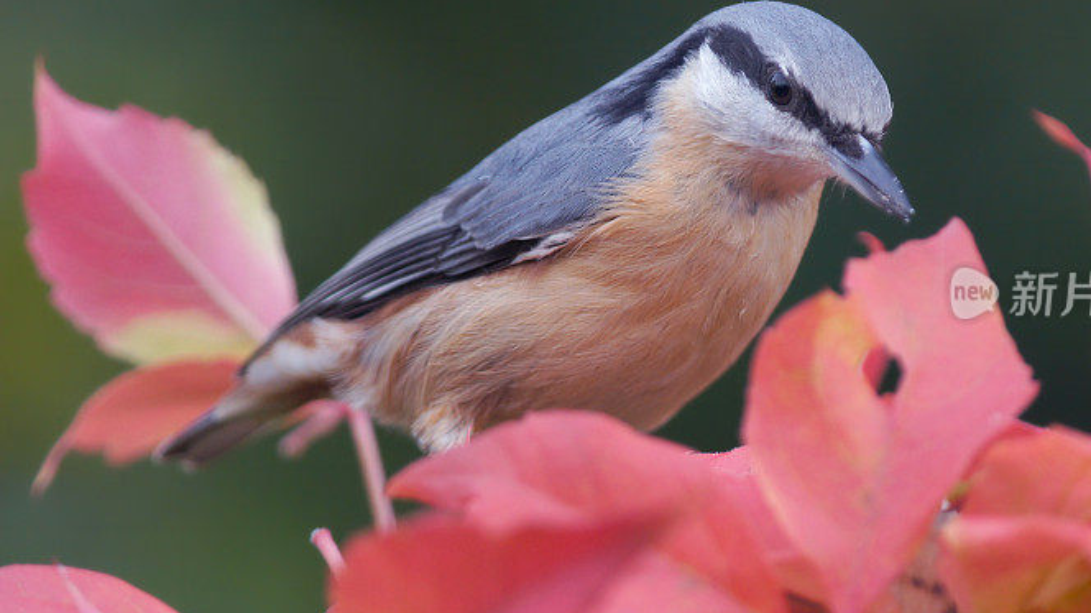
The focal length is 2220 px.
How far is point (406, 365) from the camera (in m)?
0.339
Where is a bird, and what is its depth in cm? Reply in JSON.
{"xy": [590, 245], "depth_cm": 31.7}
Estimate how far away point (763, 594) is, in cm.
16.9
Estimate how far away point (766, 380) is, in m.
0.169
